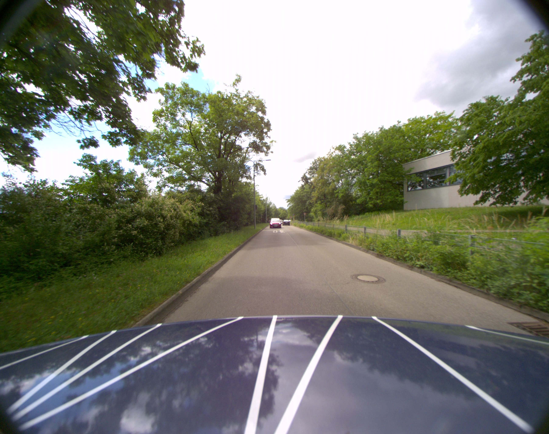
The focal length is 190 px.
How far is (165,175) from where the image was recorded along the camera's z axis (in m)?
17.5

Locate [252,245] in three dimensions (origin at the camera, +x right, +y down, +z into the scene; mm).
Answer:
(-1434, 1592, 11887)

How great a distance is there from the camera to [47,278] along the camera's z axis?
4.23 m

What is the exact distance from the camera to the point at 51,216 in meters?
5.34

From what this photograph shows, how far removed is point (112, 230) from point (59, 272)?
4.68ft

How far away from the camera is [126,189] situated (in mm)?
7859

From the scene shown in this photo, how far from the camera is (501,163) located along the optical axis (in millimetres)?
12084

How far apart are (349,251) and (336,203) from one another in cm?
2975

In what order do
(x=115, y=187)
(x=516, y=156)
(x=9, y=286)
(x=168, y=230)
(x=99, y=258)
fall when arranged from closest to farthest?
(x=9, y=286) < (x=99, y=258) < (x=168, y=230) < (x=115, y=187) < (x=516, y=156)

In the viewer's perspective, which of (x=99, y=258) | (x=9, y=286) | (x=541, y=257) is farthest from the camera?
(x=99, y=258)

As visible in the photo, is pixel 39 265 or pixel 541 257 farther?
pixel 39 265

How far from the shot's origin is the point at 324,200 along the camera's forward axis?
48668mm

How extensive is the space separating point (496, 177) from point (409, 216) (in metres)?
10.1

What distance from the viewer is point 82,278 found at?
4672mm

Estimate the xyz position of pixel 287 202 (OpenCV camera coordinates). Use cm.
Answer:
(415, -560, 6490)

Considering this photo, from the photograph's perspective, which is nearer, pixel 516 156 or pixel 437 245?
pixel 437 245

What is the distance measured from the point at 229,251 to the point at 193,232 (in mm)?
3687

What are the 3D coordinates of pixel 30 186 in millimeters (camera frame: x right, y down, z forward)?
(-7536, -1010, 5919)

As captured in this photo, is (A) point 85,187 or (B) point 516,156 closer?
(A) point 85,187

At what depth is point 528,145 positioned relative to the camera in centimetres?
1133

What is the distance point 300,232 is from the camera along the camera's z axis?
2053 cm

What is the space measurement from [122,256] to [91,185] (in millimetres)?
4367

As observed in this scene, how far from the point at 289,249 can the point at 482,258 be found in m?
6.84
